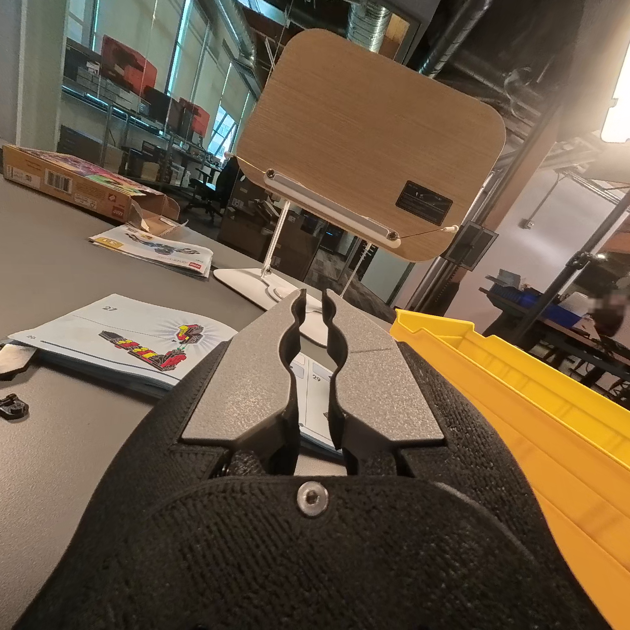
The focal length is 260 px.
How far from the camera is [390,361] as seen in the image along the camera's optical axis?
0.09m

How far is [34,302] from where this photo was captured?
202 mm

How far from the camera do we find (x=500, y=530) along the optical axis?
4.7 cm

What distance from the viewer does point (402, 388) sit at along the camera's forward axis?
7.7 cm

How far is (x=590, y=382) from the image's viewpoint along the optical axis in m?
2.26

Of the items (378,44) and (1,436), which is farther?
(378,44)

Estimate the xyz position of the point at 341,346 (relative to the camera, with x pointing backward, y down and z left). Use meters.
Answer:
(-0.097, 0.012, -0.010)

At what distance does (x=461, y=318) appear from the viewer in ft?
14.97

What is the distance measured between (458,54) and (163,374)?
3.77m

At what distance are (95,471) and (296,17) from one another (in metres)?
4.99

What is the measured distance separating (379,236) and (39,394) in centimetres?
35.9

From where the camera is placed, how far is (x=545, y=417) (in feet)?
0.58

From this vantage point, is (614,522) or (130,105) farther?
(130,105)

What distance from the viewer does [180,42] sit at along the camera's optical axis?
4184 millimetres

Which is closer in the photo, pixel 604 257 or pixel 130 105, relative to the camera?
pixel 604 257

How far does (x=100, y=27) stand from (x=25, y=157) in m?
4.55

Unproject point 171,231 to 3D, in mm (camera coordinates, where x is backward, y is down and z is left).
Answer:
(-492, -155, 268)

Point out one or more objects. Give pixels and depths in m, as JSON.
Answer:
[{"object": "yellow bin", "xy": [504, 385], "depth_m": 0.196}, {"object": "open instruction booklet", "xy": [126, 337], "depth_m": 0.201}]
